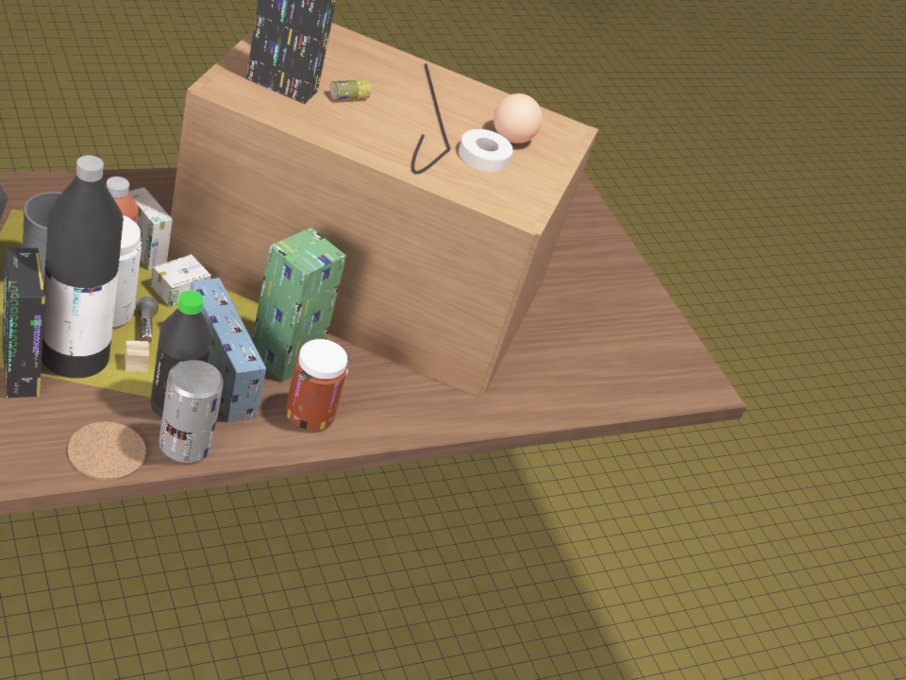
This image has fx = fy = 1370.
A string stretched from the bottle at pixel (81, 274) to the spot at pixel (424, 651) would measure 124 centimeters.
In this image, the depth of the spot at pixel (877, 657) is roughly 288 centimeters.
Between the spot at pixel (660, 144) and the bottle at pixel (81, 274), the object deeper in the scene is the spot at pixel (660, 144).
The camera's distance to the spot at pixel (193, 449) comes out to 169 centimeters.
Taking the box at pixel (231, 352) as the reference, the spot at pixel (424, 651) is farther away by 88 centimeters.
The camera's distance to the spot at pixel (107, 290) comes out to 170 centimeters.
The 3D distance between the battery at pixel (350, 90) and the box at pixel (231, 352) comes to 39 centimeters.
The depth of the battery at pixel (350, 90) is 185 centimeters.
